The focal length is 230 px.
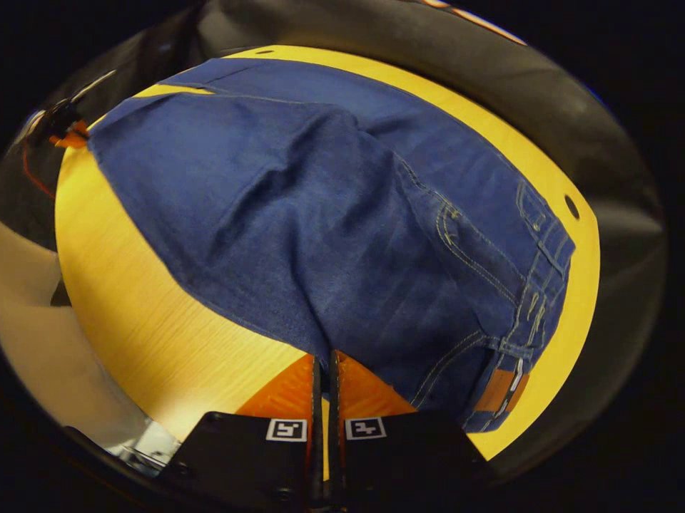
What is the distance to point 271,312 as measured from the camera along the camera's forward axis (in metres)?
0.141

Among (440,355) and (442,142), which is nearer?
(440,355)

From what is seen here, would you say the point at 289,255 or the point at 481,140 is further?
the point at 481,140

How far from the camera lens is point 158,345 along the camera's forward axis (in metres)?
0.127

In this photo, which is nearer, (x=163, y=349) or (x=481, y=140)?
(x=163, y=349)

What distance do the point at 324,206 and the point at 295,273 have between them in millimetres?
59

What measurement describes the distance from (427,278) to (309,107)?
0.217 metres

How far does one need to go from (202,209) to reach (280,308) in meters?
0.109

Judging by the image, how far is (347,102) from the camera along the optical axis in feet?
0.645

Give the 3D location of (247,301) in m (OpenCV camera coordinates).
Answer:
(-0.064, 0.034, 0.143)

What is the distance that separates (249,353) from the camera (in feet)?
0.450

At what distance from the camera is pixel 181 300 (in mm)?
138

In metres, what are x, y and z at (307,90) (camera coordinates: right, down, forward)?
(-0.035, -0.226, 0.199)

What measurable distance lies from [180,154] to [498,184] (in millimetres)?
337

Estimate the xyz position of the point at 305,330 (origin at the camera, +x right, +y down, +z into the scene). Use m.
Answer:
(-0.024, 0.054, 0.139)

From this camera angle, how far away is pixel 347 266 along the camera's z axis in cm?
15.6

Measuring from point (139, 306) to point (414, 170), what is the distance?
0.277 m

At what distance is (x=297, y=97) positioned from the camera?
0.635ft

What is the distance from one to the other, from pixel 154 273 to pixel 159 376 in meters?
0.106

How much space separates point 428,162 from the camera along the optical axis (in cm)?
19.0

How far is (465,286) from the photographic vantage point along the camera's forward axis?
160mm
